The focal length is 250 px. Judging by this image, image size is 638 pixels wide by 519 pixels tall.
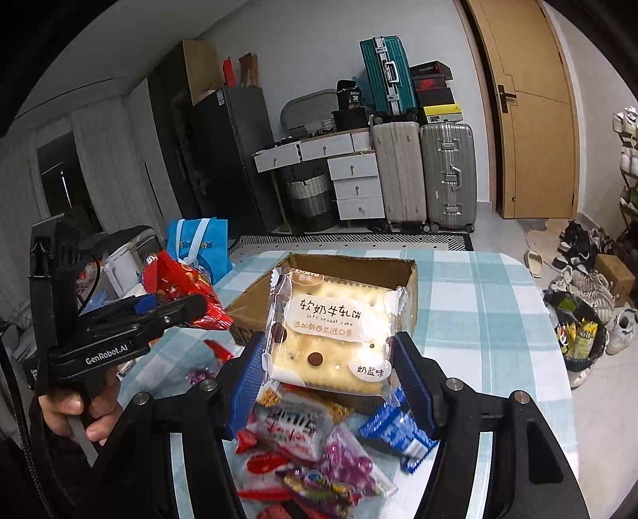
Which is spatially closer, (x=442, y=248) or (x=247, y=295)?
(x=247, y=295)

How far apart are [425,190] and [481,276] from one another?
1.276 metres

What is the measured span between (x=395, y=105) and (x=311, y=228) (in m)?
1.166

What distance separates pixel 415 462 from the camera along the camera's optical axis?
0.536 ft

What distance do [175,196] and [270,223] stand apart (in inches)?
58.69

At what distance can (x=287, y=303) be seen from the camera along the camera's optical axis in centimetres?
12.6

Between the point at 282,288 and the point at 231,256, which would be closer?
the point at 282,288

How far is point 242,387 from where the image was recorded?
0.074 m

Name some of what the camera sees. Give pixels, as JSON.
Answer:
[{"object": "clear-wrapped nougat cracker pack", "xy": [330, 331]}]

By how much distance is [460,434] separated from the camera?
48 mm

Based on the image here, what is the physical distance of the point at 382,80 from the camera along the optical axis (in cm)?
117.1

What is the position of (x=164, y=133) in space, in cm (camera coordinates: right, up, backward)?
(-191.9, 165.1, -197.6)

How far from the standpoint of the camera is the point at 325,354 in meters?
0.112

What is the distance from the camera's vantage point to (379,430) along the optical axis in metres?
0.174

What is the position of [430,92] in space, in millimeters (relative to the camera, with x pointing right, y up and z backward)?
(655, 1209, -1176)

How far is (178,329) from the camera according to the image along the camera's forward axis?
433 mm

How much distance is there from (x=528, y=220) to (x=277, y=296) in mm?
2176

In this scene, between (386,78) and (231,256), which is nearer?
(386,78)
